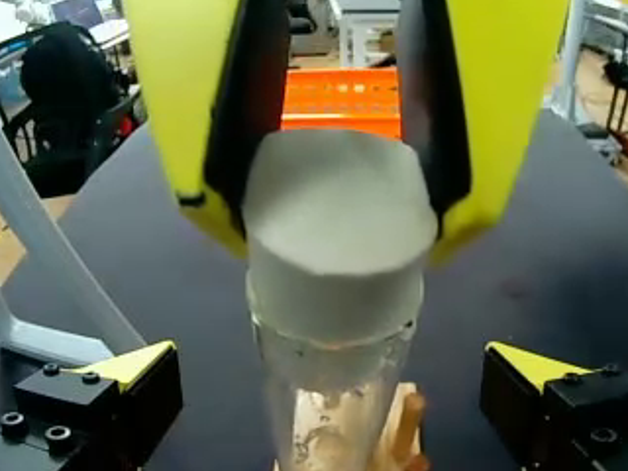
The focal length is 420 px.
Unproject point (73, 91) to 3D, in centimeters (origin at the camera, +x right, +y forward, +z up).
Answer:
(-69.4, 99.8, 39.5)

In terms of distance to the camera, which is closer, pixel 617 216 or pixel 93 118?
pixel 617 216

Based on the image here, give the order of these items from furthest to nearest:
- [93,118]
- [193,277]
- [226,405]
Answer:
[93,118] > [193,277] > [226,405]

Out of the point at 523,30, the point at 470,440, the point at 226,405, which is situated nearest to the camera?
the point at 523,30

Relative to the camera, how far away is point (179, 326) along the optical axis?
0.307m

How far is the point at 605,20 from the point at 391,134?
239.6 cm

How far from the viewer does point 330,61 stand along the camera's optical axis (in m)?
3.330

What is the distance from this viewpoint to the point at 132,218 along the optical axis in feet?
1.382

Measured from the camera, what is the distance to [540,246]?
1.145ft

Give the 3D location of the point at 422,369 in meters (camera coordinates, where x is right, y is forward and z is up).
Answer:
(0.073, 0.266, -0.092)

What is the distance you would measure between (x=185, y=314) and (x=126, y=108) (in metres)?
1.034

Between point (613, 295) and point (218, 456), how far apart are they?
0.330m

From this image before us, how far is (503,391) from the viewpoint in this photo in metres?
0.086

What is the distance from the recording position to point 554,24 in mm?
58

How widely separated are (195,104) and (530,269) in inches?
13.31

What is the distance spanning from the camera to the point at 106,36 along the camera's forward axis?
1656 mm

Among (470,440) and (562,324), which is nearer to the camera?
(470,440)

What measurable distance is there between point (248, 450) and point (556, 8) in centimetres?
25.6

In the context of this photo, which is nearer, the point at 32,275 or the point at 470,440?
the point at 470,440

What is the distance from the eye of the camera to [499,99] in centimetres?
6.2

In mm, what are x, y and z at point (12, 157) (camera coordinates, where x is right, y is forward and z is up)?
(-157, 173, 36)

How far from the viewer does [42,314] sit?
0.313 metres

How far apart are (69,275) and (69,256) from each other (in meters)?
0.011
